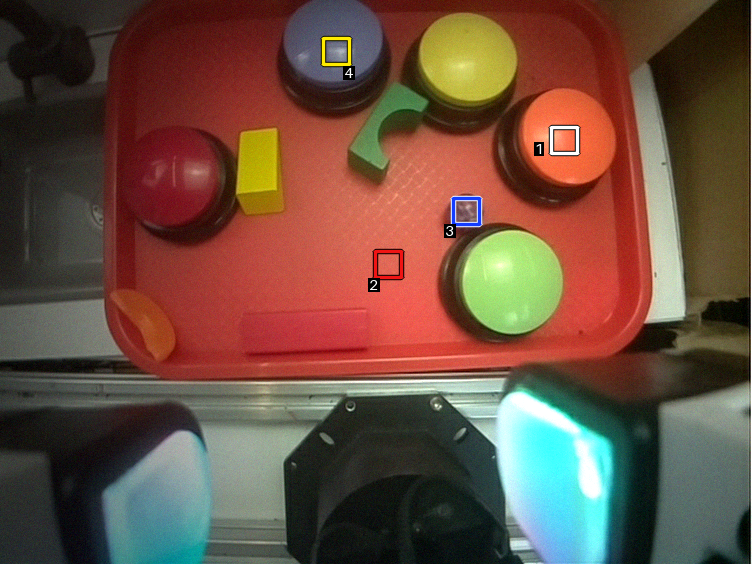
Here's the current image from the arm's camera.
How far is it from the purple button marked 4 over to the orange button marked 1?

17.1 centimetres.

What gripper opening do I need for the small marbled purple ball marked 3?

2.6 centimetres.

